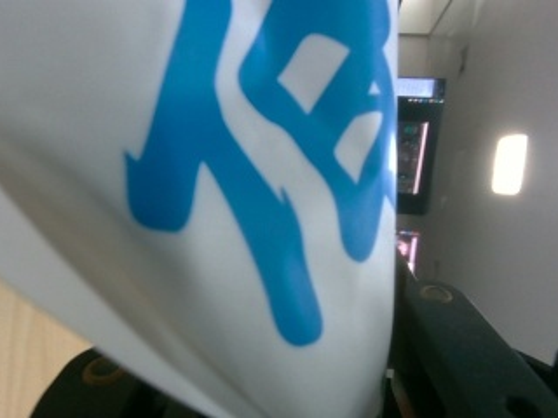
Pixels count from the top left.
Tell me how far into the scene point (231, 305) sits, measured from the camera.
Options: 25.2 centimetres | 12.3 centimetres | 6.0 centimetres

6.0 centimetres

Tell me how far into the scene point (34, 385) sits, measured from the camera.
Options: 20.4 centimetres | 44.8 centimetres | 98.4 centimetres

20.4 centimetres

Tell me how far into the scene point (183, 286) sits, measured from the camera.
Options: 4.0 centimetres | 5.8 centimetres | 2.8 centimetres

5.8 centimetres

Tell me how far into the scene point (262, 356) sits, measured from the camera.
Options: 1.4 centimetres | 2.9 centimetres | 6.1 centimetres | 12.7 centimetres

6.1 centimetres

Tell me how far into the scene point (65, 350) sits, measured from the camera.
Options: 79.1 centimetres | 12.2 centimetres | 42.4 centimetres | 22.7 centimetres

22.7 centimetres

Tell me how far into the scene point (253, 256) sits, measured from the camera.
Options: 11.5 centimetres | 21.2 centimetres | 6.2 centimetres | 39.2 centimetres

6.2 centimetres

